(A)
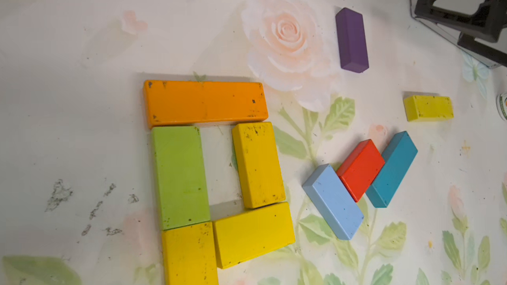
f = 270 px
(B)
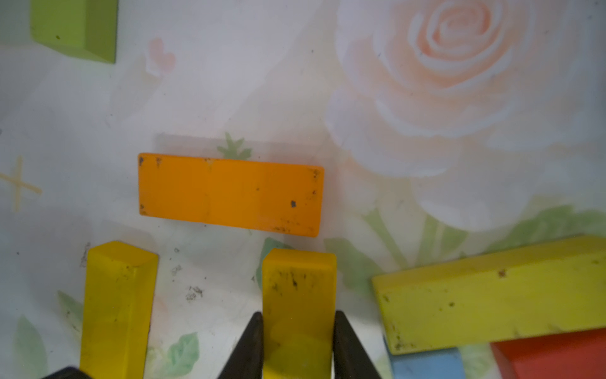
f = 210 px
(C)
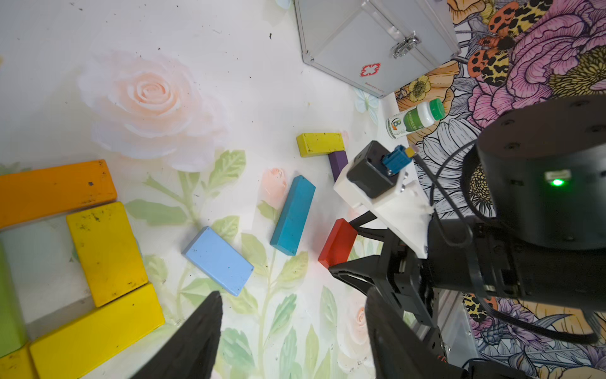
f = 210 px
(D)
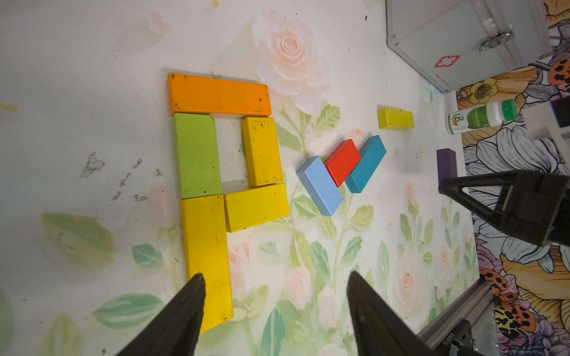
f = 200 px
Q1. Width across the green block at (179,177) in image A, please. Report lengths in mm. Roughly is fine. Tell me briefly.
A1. Roughly 30mm.

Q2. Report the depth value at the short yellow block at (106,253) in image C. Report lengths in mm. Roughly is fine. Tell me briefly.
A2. 145mm or so.

